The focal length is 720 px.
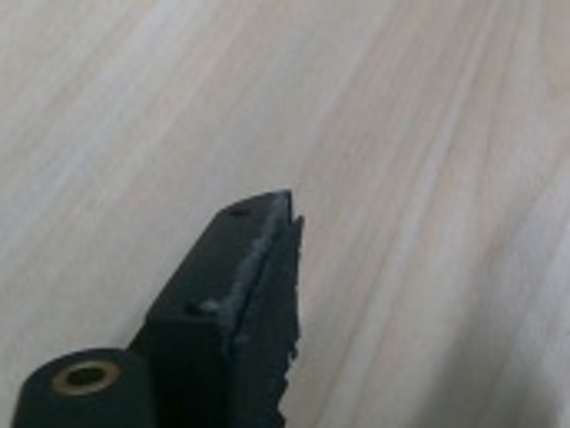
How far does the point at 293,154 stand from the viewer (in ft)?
0.448

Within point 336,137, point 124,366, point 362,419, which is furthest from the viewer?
point 336,137

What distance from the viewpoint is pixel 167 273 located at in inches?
4.99

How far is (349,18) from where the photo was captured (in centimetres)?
14.9

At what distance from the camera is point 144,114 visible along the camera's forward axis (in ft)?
0.456

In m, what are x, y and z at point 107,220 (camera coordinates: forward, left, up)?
(0.131, 0.030, -0.001)

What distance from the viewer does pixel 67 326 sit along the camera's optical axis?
123 millimetres

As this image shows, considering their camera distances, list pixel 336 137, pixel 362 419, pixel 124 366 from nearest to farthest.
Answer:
pixel 124 366 < pixel 362 419 < pixel 336 137

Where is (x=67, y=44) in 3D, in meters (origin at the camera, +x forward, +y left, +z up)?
(0.144, 0.040, 0.032)

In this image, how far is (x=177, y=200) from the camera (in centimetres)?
13.2

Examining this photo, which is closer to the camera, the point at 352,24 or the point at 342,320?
the point at 342,320

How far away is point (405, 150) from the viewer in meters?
0.137

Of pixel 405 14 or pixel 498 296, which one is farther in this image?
pixel 405 14

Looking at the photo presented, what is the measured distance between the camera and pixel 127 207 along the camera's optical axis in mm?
132

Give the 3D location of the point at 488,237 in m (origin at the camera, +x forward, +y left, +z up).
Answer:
(0.131, -0.038, -0.004)

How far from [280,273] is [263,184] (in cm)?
4.7

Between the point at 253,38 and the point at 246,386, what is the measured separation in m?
0.089

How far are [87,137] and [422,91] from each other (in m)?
0.064

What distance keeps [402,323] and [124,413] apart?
2.70 inches

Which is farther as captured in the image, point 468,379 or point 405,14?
point 405,14

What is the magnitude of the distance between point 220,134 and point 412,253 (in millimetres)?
42

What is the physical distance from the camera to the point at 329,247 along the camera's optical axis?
0.424 feet
